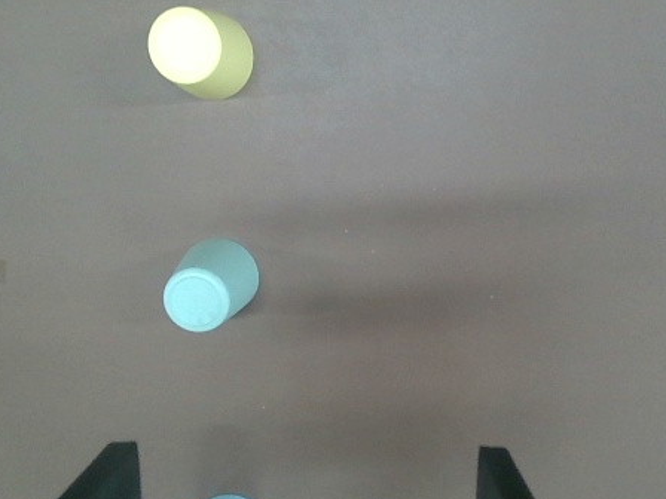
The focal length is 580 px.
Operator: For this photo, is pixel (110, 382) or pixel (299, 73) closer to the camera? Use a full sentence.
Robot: Comparing pixel (110, 382) and pixel (299, 73), the smaller distance from the camera belongs to pixel (299, 73).
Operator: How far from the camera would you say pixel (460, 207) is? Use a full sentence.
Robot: Relative to the camera, pixel (460, 207) sits at a depth of 53.2 centimeters.
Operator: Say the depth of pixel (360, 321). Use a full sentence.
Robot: Looking through the camera, pixel (360, 321) is about 56.3 centimeters away.
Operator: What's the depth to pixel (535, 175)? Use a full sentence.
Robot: The camera sees pixel (535, 175) at a depth of 52.2 centimeters.
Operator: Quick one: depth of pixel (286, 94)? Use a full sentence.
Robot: Pixel (286, 94) lies at roughly 51.9 centimeters from the camera.
